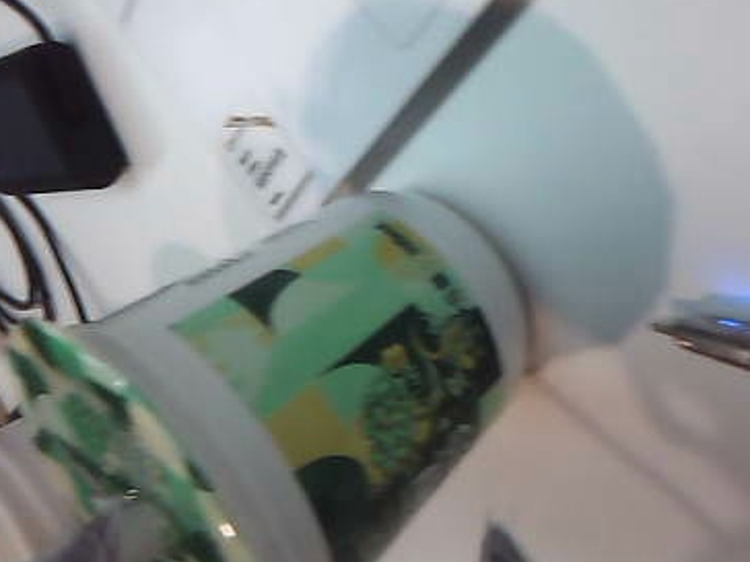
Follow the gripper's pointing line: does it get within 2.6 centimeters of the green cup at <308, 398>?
no
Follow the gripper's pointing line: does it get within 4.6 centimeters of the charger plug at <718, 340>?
no
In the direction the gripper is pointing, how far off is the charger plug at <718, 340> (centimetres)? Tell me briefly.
Still 7.5 centimeters.
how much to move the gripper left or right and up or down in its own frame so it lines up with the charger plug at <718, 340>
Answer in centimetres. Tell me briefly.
Go 7.1 centimeters right and 4.0 centimeters down.
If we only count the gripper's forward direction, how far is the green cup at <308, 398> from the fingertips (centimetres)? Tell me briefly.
6.4 centimeters in the pointing direction.
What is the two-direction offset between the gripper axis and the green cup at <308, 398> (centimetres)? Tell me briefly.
It's 0.6 centimeters left and 4.6 centimeters down.
